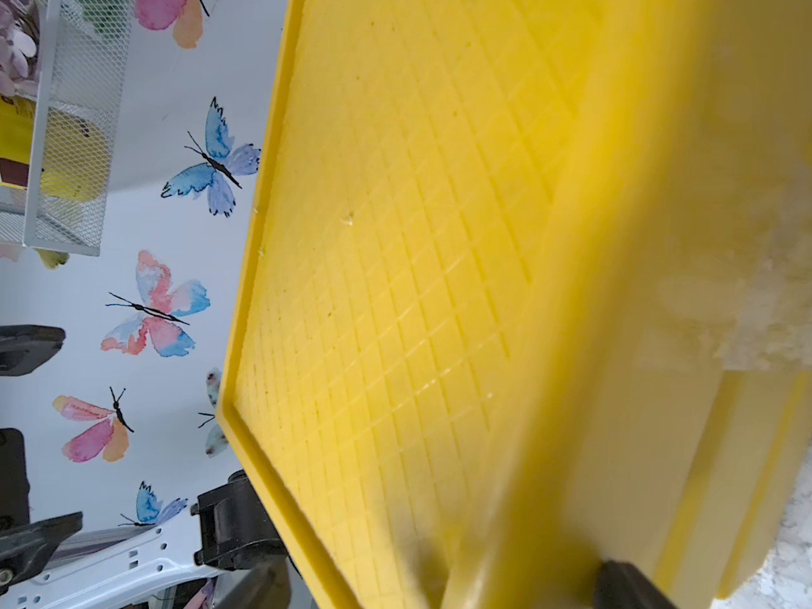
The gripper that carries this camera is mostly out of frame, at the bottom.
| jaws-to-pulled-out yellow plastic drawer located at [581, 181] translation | Right: 0.02 m, up: 0.08 m, forward: 0.01 m |
